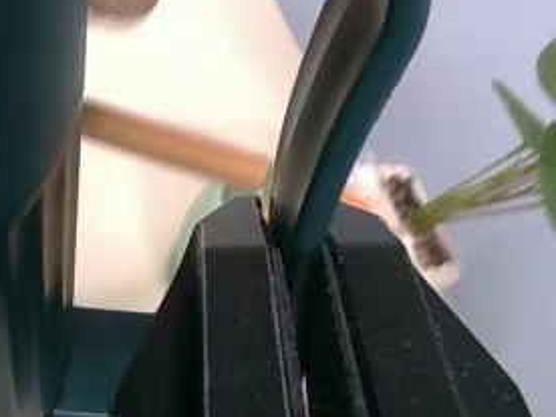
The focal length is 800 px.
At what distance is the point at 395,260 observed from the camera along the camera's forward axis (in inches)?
3.12

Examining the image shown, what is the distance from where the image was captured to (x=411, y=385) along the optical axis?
0.066 metres

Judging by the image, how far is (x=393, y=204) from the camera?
1.540ft

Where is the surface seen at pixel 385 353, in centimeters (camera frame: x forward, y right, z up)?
(6.8, 0.9, -1.2)

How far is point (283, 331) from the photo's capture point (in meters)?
0.070

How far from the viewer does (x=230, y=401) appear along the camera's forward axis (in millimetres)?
63

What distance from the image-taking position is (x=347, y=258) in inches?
3.07

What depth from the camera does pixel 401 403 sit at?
0.065 m

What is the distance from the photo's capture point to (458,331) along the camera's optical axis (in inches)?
2.89

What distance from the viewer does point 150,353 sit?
68mm
